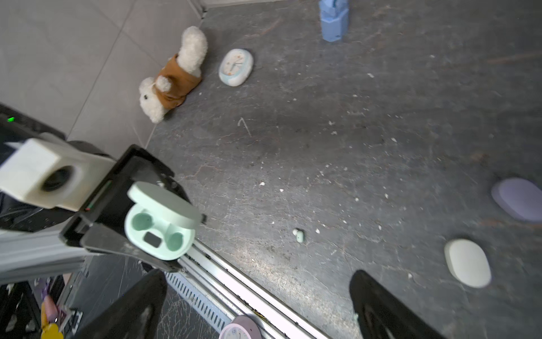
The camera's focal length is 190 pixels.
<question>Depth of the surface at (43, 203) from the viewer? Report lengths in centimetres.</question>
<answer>12.1 centimetres</answer>
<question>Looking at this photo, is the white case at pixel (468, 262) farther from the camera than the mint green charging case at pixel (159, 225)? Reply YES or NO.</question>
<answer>YES</answer>
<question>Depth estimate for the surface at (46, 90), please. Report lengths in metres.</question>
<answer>0.508 metres</answer>
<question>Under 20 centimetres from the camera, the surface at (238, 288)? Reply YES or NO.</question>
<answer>NO</answer>
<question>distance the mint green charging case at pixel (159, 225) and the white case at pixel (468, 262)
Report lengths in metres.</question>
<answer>0.416 metres</answer>
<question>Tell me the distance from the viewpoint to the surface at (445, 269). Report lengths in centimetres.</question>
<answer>30.3 centimetres</answer>
